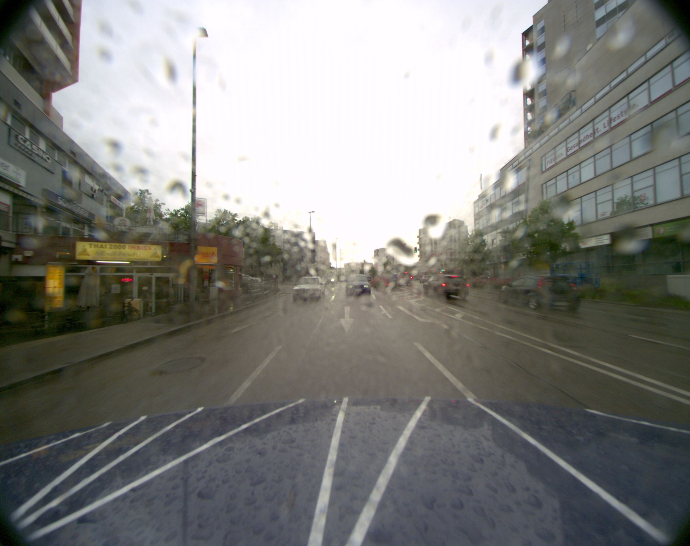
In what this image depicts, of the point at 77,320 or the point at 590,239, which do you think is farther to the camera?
the point at 590,239

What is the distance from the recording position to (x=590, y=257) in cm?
2881

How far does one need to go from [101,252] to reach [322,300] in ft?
35.0

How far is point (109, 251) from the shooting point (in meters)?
11.1

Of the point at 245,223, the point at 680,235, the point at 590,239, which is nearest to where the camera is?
the point at 680,235

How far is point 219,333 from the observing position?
7200 mm

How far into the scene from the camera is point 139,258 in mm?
11584

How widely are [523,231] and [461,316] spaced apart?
22.0m

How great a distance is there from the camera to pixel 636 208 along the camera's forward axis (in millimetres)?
20063

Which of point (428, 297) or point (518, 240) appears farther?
point (518, 240)

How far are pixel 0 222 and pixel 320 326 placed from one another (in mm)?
16939

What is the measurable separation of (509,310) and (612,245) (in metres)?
23.5

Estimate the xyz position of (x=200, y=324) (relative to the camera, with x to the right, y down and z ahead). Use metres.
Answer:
(-4.84, 1.60, 8.02)

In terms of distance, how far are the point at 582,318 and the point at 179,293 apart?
1755cm

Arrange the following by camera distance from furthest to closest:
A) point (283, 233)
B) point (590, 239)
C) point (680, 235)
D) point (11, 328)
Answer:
1. point (283, 233)
2. point (590, 239)
3. point (680, 235)
4. point (11, 328)

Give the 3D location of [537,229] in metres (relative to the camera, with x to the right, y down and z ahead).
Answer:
(20.14, -4.88, 25.59)

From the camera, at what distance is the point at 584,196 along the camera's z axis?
24831 mm

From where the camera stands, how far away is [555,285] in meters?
9.28

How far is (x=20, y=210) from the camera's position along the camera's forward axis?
13367mm

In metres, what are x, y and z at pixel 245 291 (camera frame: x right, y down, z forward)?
(-7.91, 1.22, 18.96)

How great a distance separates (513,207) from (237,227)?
50.6 m

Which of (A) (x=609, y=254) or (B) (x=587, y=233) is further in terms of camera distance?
(A) (x=609, y=254)

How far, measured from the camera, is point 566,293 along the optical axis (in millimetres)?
8905
